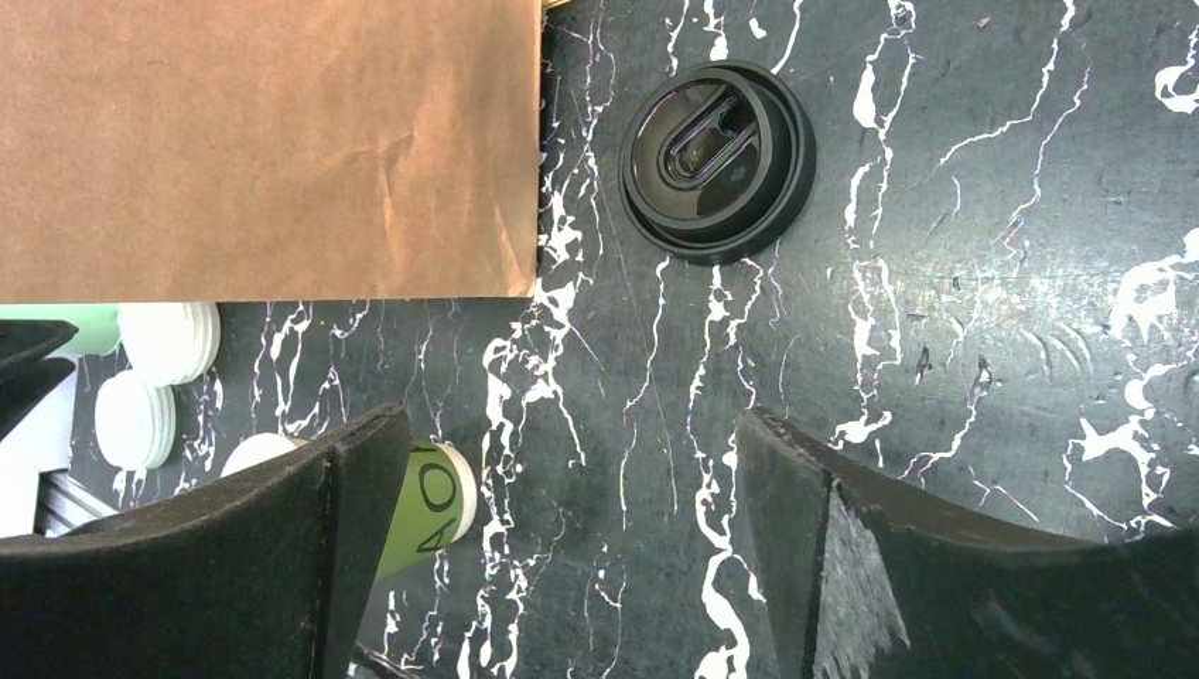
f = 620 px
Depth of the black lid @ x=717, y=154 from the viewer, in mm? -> The black lid @ x=717, y=154 sits about 260 mm away.
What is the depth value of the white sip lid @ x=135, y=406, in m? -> Its depth is about 0.521 m.
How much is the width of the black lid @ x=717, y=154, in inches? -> Looks like 3.3 in.
